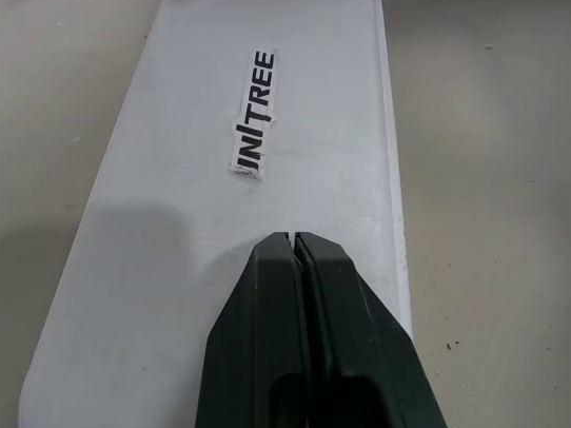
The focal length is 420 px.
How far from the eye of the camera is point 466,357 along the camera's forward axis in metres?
0.112

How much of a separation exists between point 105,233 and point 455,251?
0.315 feet

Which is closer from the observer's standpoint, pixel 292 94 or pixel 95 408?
pixel 95 408

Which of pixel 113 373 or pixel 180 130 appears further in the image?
pixel 180 130

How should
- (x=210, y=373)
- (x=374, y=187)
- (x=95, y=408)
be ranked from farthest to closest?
(x=374, y=187)
(x=95, y=408)
(x=210, y=373)

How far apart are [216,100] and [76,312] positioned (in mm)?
68

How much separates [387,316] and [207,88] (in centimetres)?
8.5

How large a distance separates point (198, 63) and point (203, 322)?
0.256 ft

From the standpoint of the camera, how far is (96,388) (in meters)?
0.081

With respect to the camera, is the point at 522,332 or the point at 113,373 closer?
the point at 113,373

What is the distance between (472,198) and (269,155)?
0.218 feet

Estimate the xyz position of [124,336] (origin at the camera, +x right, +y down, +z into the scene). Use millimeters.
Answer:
(-34, 26, 87)

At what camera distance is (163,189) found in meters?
0.106

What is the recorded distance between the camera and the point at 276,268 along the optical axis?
73 millimetres

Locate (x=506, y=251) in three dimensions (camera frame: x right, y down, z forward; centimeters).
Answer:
(6.6, 1.1, 12.7)

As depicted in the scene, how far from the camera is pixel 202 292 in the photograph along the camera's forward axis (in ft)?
0.306

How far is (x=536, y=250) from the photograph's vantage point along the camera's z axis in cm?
12.9

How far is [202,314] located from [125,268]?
22mm

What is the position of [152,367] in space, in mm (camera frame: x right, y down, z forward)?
(-28, 32, 84)

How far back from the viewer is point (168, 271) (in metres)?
0.096

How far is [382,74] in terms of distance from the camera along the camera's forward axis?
0.132 metres

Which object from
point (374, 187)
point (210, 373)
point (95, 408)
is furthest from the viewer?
point (374, 187)

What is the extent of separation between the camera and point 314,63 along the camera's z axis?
0.127m
